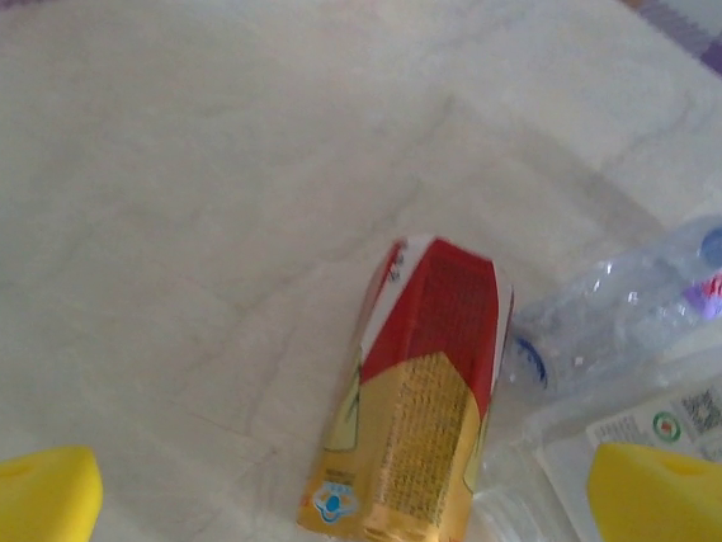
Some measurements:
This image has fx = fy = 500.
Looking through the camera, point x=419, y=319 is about 216 millimeters away.
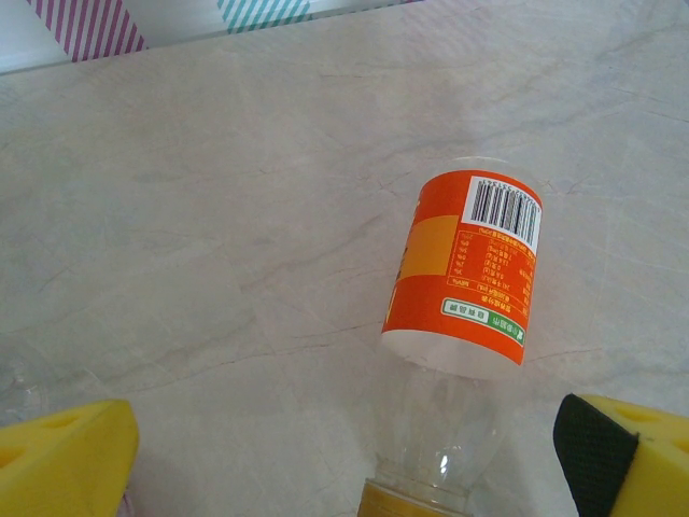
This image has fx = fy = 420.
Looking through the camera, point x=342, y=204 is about 270 millimeters away.
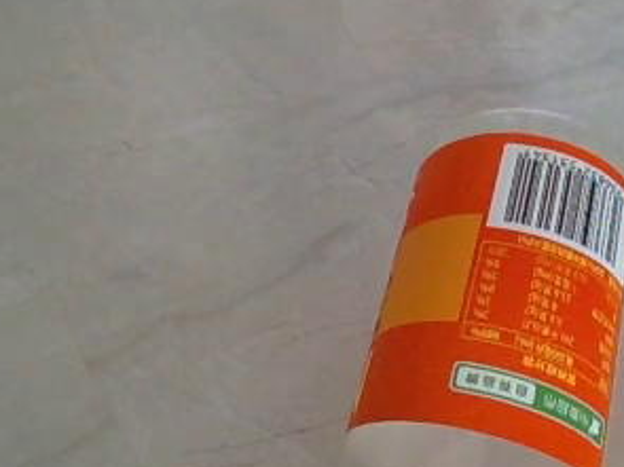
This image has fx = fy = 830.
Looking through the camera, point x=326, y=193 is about 283 millimeters away.
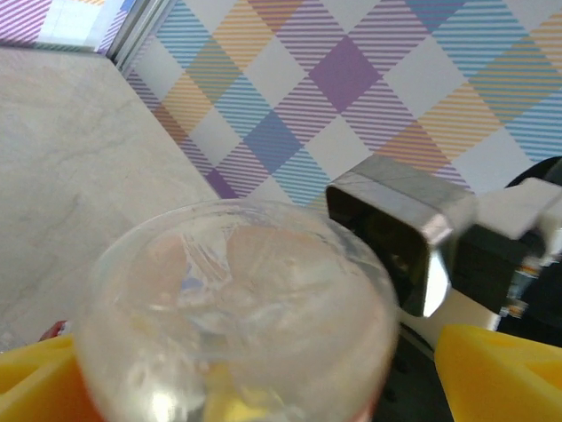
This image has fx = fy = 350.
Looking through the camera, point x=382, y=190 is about 109 millimeters away.
